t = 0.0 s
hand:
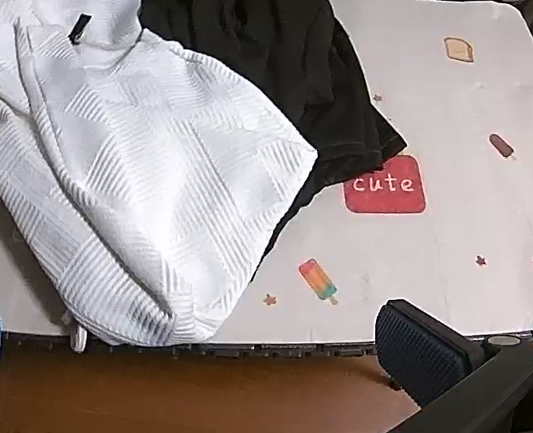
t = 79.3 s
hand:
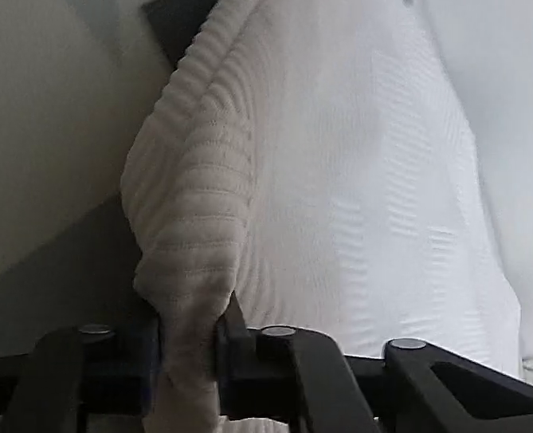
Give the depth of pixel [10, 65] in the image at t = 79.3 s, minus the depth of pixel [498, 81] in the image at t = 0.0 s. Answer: -23.1 in.
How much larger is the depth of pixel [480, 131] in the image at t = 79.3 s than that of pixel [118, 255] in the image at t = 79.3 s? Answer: 16.2 in.
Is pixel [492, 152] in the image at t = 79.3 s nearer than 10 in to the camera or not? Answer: No.
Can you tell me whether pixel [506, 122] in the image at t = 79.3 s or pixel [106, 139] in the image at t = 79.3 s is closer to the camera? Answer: Pixel [106, 139] in the image at t = 79.3 s.
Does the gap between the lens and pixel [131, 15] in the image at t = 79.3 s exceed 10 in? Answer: No.
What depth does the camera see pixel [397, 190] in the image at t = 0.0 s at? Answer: 25.1 in.
